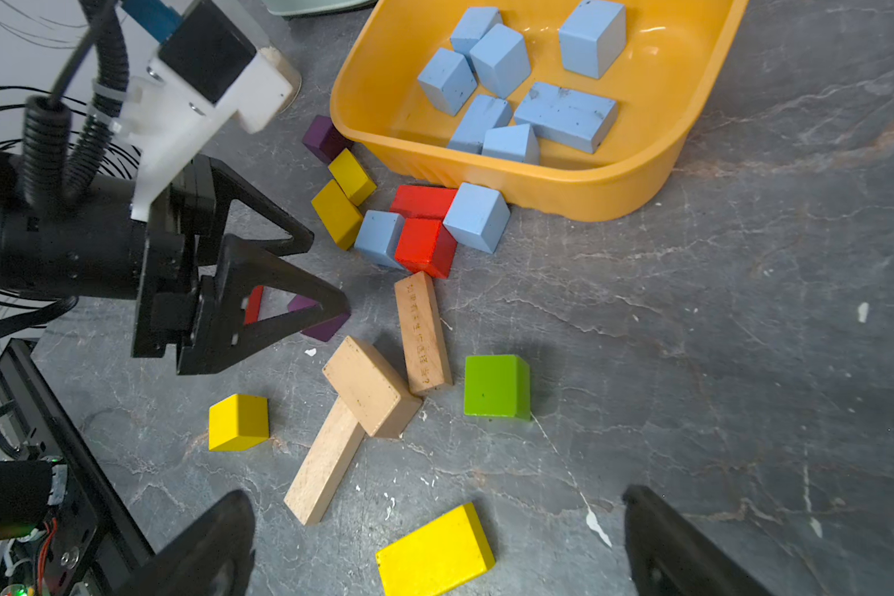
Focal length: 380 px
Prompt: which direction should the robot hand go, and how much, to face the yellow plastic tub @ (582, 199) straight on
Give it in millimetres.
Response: 76 millimetres right; 36 millimetres up

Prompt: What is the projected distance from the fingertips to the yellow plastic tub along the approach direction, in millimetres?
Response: 139 millimetres

